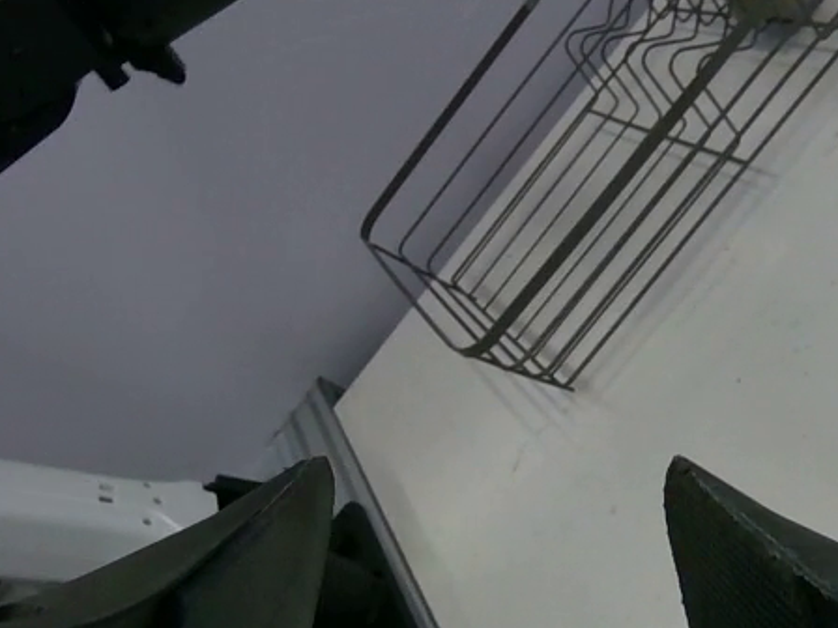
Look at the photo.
Is the rack at (635, 159) at a distance of less than 30 inches from the tips of the gripper fingers?
Answer:
yes
